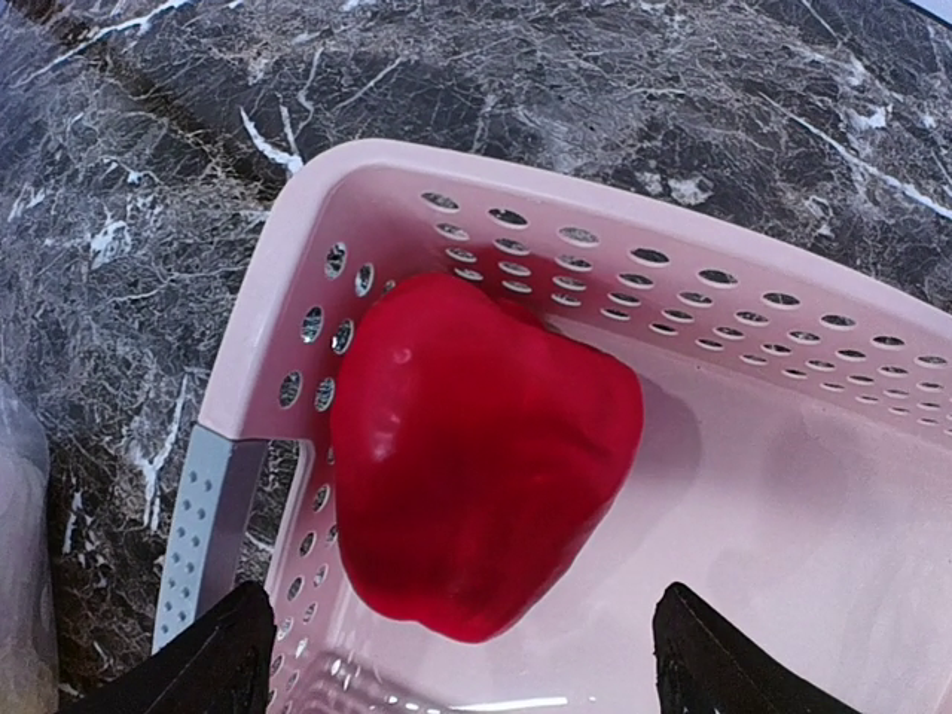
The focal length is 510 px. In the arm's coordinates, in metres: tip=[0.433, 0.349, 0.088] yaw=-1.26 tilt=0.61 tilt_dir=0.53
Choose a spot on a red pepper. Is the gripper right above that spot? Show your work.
Red pepper: pixel (487, 432)
Where the gripper would land: (474, 594)
Error right in the picture ~ 0.005 m
Error up in the picture ~ 0.037 m
Picture right, in the arm's axes = (cos(yaw), sin(yaw)) = (cos(-1.26), sin(-1.26)) = (0.306, -0.952)
Picture up, in the arm's axes = (-sin(yaw), cos(yaw)) = (0.952, 0.306)
Move = error right * picture right + error up * picture up = 0.005 * (0.306, -0.952) + 0.037 * (0.952, 0.306) = (0.037, 0.007) m
Goal = tip + move = (0.433, 0.349) + (0.037, 0.007) = (0.470, 0.356) m
Length of the move = sqrt(0.037**2 + 0.007**2) = 0.038 m
Lined up (within 0.02 m)? 0.038 >= 0.02, so no
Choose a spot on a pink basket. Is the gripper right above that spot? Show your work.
Pink basket: pixel (789, 491)
Where the gripper would land: (474, 594)
Error right in the picture ~ 0.102 m
Error up in the picture ~ 0.013 m
Picture right, in the arm's axes = (cos(yaw), sin(yaw)) = (cos(-1.26), sin(-1.26)) = (0.306, -0.952)
Picture up, in the arm's axes = (-sin(yaw), cos(yaw)) = (0.952, 0.306)
Move = error right * picture right + error up * picture up = 0.102 * (0.306, -0.952) + 0.013 * (0.952, 0.306) = (0.044, -0.093) m
Goal = tip + move = (0.433, 0.349) + (0.044, -0.093) = (0.477, 0.256) m
Length of the move = sqrt(0.044**2 + (-0.093)**2) = 0.103 m
Lined up (within 0.02 m)? 0.103 >= 0.02, so no
